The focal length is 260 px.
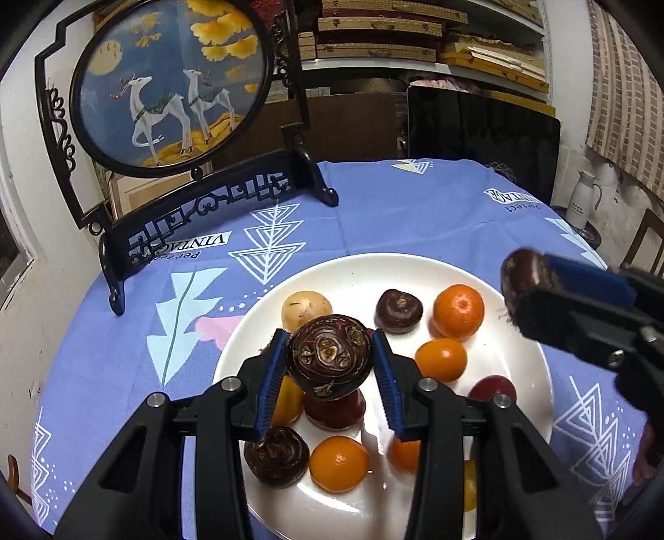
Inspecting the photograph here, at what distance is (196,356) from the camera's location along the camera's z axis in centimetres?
21.1

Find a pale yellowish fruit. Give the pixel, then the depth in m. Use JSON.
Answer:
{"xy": [306, 308], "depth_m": 0.195}

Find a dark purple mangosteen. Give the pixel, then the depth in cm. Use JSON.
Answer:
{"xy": [329, 359], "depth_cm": 10.4}

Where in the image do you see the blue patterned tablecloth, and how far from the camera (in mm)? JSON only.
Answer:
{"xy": [415, 216], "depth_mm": 358}

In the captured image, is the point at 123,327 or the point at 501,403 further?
the point at 123,327

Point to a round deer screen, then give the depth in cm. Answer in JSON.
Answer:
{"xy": [172, 83], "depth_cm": 22.1}

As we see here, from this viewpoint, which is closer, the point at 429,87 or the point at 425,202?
the point at 425,202

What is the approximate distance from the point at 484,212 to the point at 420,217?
0.380ft

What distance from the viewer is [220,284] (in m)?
0.28

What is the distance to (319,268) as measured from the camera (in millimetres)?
236

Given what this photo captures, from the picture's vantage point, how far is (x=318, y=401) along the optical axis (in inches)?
5.49

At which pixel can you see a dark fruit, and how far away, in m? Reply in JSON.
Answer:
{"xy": [518, 278], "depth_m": 0.070}

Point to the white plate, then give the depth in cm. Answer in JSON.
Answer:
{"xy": [353, 273], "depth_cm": 24.2}

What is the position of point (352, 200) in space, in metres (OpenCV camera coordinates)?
(0.040, -0.122, 0.416)

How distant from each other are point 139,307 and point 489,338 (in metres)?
0.40

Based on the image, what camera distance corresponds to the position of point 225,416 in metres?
0.06

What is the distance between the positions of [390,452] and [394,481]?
0.073 feet

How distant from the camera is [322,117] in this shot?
3.047 feet

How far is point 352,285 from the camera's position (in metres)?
0.24

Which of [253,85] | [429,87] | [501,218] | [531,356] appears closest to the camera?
[531,356]

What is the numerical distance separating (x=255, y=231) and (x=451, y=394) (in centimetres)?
34.7

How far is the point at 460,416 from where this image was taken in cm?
6.0

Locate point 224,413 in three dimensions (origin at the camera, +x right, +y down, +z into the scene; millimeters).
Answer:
(-31, 42, 63)
